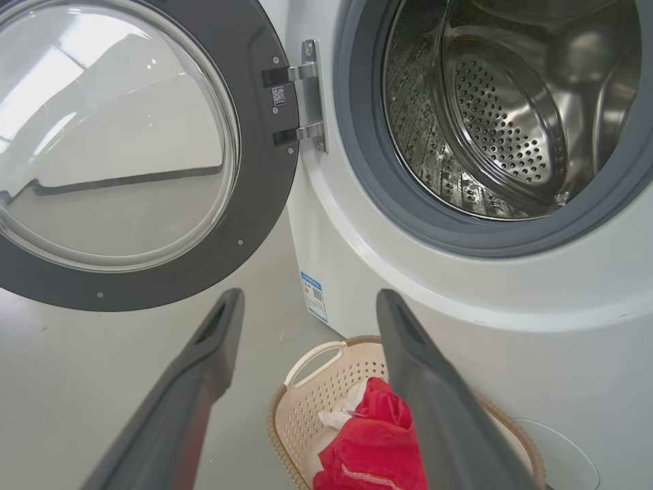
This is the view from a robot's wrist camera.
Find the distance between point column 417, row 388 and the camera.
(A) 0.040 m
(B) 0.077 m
B
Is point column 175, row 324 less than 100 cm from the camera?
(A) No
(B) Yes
B
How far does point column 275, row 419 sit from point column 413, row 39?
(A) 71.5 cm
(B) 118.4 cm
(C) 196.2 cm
A
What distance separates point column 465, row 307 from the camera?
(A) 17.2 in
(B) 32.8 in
A
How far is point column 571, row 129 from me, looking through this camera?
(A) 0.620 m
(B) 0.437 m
A
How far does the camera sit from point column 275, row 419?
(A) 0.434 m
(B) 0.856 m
A
